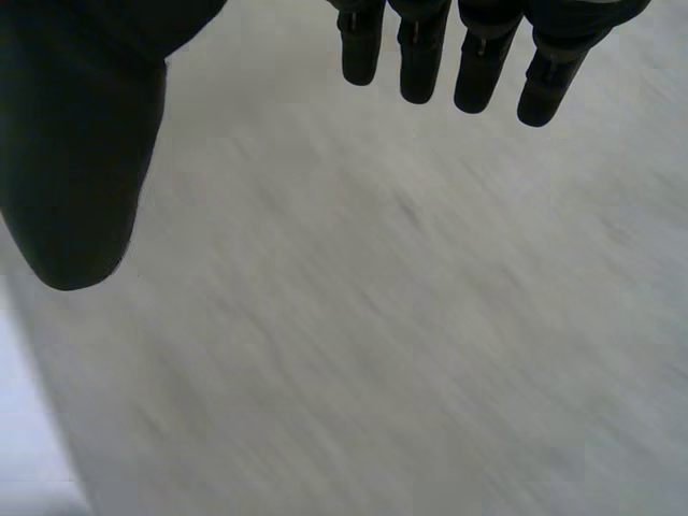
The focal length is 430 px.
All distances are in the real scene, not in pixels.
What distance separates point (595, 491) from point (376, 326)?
1.220ft

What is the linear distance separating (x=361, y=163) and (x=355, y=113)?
8.6 cm

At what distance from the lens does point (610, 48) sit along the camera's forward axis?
0.723 m

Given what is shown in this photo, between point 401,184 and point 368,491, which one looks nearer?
point 368,491

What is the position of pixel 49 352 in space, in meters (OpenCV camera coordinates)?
(-0.396, 0.133, 0.572)

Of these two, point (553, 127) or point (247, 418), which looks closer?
point (247, 418)

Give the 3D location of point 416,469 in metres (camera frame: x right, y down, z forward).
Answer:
(0.103, 0.289, 0.567)

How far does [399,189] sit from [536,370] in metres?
0.330

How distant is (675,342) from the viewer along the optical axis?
2.046 ft

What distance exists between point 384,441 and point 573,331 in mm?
319

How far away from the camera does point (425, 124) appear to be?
0.674 meters

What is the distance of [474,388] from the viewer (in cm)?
59.3

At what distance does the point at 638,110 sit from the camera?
0.701m

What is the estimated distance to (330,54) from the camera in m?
0.691

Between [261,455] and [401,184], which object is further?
[401,184]

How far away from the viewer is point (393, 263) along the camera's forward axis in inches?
24.56

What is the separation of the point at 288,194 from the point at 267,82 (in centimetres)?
19.2

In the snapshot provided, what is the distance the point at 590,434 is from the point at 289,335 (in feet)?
1.459

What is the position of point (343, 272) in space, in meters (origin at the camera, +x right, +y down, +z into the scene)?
(0.005, 0.026, 0.617)

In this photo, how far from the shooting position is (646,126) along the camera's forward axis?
2.283ft

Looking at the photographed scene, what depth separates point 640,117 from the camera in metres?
0.699
